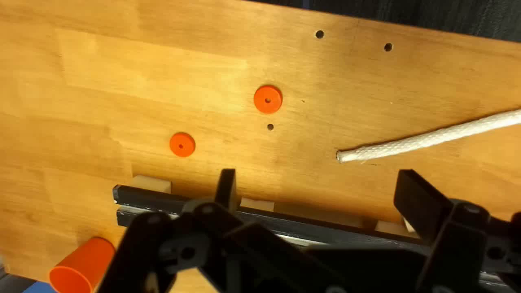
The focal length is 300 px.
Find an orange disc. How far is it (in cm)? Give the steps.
Location: (268, 96)
Edges: (267, 85), (267, 113)
Size in pixels = 113 - 85 = 28 px
Actual size ~ 3.6 cm
Distance = focal length * actual size / size in pixels = 300 * 3.6 / 28 = 38.6 cm
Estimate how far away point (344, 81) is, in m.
0.37
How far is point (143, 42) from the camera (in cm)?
39.3
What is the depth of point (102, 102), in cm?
43.9
